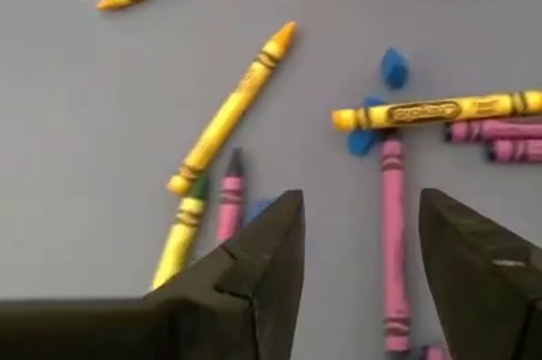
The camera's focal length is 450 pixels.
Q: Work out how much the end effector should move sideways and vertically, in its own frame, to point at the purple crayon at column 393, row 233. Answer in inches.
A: right 0.6 inches, down 1.5 inches
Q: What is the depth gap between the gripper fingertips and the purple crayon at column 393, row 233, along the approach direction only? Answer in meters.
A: 0.050 meters
